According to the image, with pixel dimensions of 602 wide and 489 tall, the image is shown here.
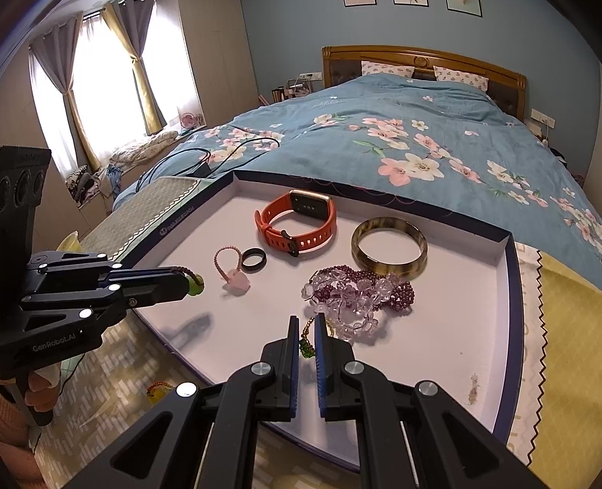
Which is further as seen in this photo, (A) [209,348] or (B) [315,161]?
(B) [315,161]

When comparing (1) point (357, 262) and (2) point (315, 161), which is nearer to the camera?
(1) point (357, 262)

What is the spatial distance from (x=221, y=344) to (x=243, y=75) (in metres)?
2.924

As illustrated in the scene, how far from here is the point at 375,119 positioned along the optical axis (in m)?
0.627

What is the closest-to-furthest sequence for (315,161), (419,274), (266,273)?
(419,274) < (266,273) < (315,161)

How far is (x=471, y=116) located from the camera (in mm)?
992

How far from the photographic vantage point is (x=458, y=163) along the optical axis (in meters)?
0.453

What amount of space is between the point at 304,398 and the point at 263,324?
57mm

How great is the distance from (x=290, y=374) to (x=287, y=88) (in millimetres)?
2639

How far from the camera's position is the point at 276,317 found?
0.505 feet

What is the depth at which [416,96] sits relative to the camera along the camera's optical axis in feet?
3.749

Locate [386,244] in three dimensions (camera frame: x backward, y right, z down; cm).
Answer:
(-18.9, 7.0, -0.1)

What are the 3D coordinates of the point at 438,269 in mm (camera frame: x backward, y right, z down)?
(-163, 107, 17)

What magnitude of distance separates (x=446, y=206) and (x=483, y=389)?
1.027 ft

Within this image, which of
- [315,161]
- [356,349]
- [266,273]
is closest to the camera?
[356,349]

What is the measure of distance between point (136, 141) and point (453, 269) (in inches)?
103.17

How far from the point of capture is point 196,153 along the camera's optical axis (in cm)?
75.0

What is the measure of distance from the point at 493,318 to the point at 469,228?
7.7 centimetres

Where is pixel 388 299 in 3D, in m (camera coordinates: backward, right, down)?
(-0.141, 0.056, 0.034)

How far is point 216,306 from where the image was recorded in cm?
16.7

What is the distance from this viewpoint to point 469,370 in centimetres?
10.3

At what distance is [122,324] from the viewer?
16.3 centimetres

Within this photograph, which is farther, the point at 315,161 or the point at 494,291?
the point at 315,161
